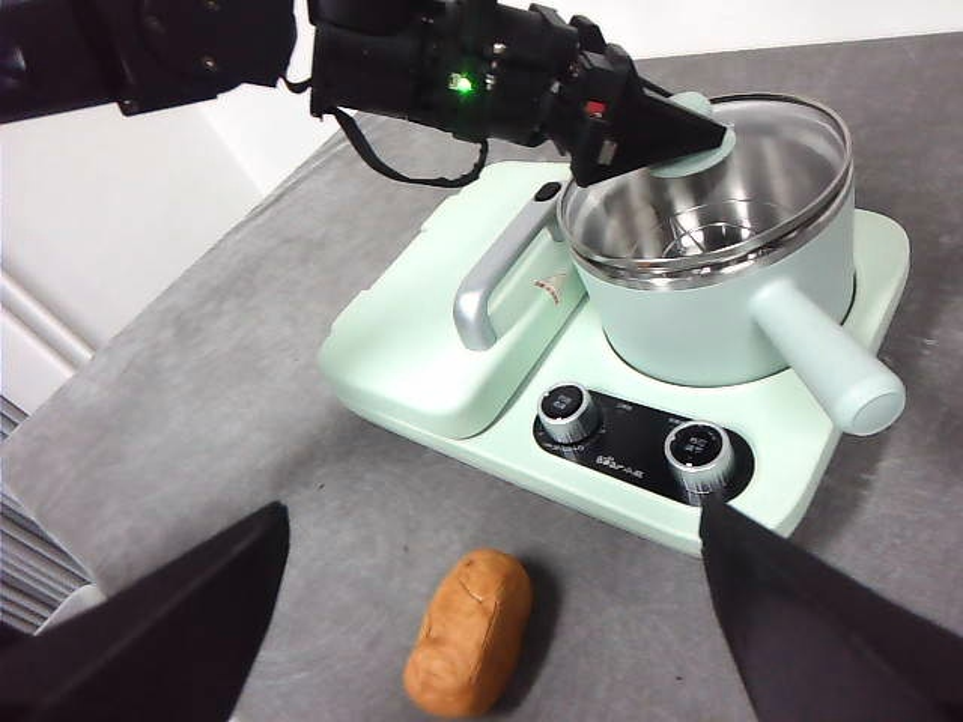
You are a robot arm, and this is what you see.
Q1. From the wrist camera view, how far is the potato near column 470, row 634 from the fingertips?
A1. 10.6 inches.

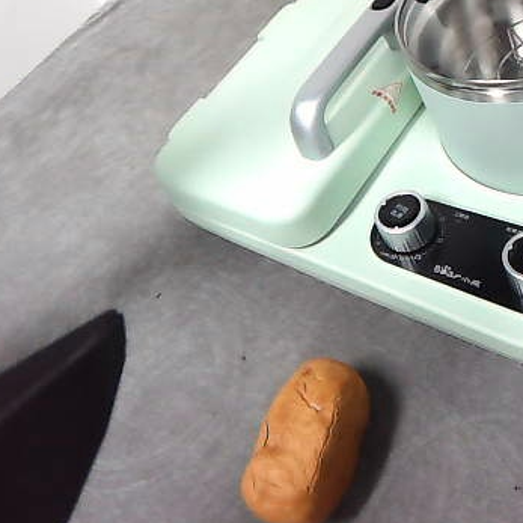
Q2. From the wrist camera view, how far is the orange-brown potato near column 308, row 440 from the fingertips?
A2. 10.6 inches.

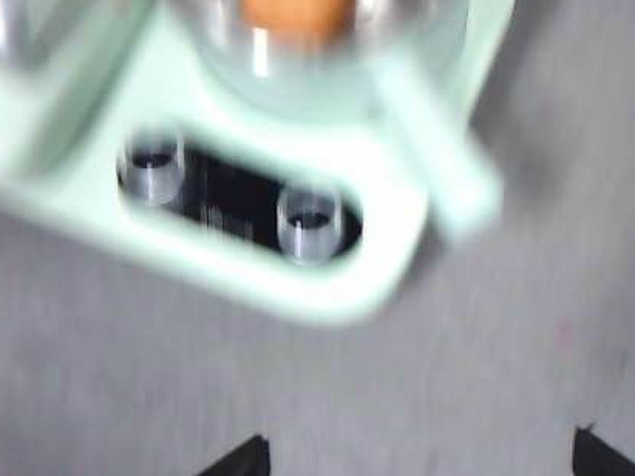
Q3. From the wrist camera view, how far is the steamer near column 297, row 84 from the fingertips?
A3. 9.3 inches.

